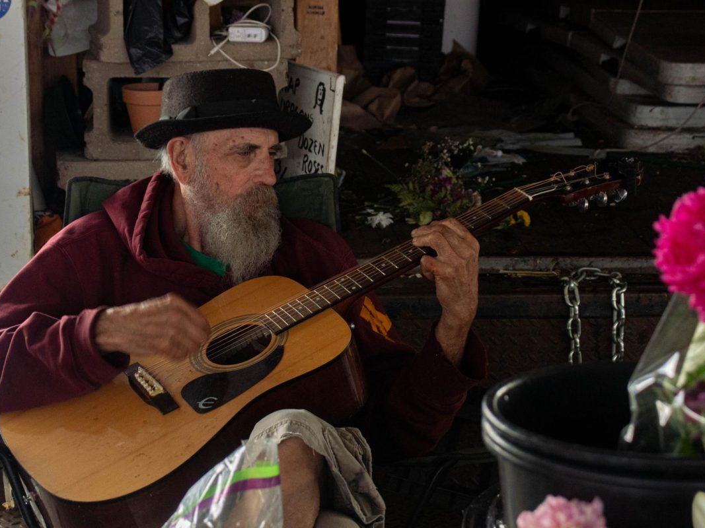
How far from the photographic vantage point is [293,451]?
6.99ft

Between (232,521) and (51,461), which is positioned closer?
(232,521)

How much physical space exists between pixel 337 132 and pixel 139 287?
5.26 feet

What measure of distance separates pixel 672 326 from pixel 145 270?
188cm

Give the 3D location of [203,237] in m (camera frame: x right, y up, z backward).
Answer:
(-0.48, 0.09, -2.98)

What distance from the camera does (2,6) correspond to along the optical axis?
3645 mm

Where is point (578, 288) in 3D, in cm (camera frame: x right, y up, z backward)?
(93, -10, -384)

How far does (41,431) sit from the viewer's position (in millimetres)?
2433

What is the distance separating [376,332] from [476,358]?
0.34 metres

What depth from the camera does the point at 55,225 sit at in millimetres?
4214

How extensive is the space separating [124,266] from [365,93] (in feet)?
15.5

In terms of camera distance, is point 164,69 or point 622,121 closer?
point 164,69

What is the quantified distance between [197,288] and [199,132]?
1.65 feet

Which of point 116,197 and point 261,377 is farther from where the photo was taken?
point 116,197

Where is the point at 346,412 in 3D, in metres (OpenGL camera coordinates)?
(-0.02, -0.41, -2.56)

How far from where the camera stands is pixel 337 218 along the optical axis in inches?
133

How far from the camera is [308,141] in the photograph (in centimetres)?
434

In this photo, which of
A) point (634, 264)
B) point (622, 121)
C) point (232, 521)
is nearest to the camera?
point (232, 521)

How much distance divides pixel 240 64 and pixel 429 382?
2270 millimetres

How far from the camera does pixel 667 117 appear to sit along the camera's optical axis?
6.08 metres

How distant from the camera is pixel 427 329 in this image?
3851mm

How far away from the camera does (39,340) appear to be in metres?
2.52

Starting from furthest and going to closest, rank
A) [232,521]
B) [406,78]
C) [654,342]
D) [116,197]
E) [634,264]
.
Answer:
[406,78] > [634,264] > [116,197] > [232,521] > [654,342]
